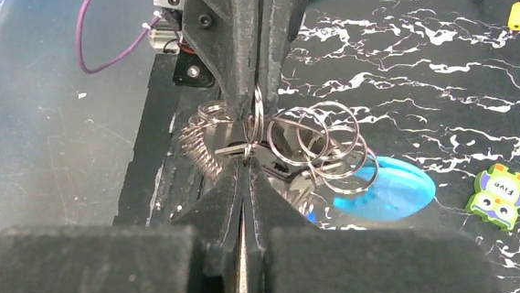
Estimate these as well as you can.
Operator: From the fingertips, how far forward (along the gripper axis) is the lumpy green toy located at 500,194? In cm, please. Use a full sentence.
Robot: In the pointing direction, the distance still to close between the jaws and the lumpy green toy located at 500,194 is 12.5cm.
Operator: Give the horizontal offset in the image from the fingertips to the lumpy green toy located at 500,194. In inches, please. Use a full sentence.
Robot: To be in line with the lumpy green toy located at 500,194, the fingertips should slide 11.9in to the right.
